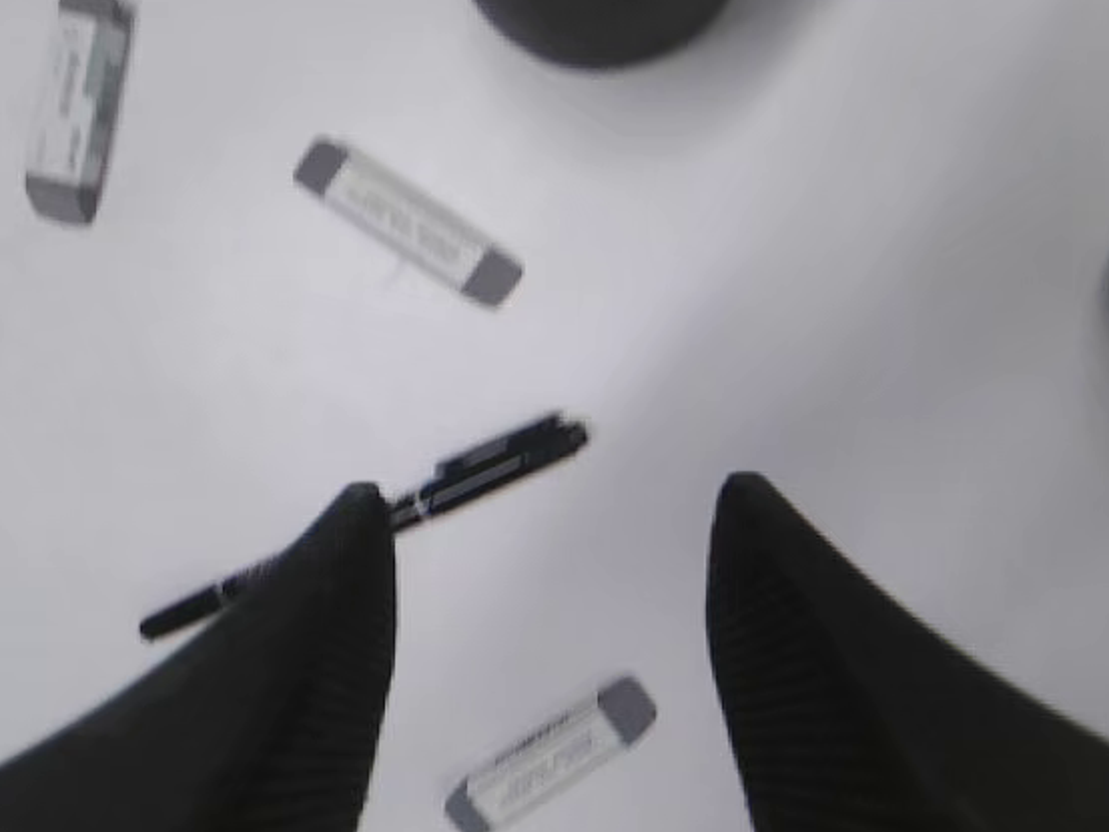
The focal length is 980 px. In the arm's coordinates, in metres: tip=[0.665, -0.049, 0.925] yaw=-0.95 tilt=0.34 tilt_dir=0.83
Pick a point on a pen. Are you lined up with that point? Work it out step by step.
Pen: at (548, 442)
Going straight down, the gripper lands at: (583, 392)
Error right in the picture ≈ -0.009 m
Error up in the picture ≈ -0.012 m
Picture right, in the arm's axes = (cos(yaw), sin(yaw)) = (cos(-0.95), sin(-0.95)) = (0.582, -0.813)
Picture up, in the arm's axes = (-sin(yaw), cos(yaw)) = (0.813, 0.582)
Move = error right · picture right + error up · picture up = -0.009 · (0.582, -0.813) + (-0.012) · (0.813, 0.582) = (-0.015, 0.000) m
Goal = tip + move = (0.665, -0.049) + (-0.015, 0.000) = (0.650, -0.049) m
Length of the move = √((-0.015)² + 0.000²) = 0.015 m
Lined up (within 0.02 m)? 0.015 < 0.02, so yes
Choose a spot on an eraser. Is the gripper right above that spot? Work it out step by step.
Eraser: at (71, 137)
Going straight down, the gripper lands at: (583, 392)
Error right in the picture ≈ -0.133 m
Error up in the picture ≈ 0.068 m
Picture right, in the arm's axes = (cos(yaw), sin(yaw)) = (cos(-0.95), sin(-0.95)) = (0.582, -0.813)
Picture up, in the arm's axes = (-sin(yaw), cos(yaw)) = (0.813, 0.582)
Move = error right · picture right + error up · picture up = -0.133 · (0.582, -0.813) + 0.068 · (0.813, 0.582) = (-0.022, 0.148) m
Goal = tip + move = (0.665, -0.049) + (-0.022, 0.148) = (0.643, 0.099) m
Length of the move = √((-0.022)² + 0.148²) = 0.150 m
Lined up (within 0.02 m)? 0.150 ≥ 0.02, so no
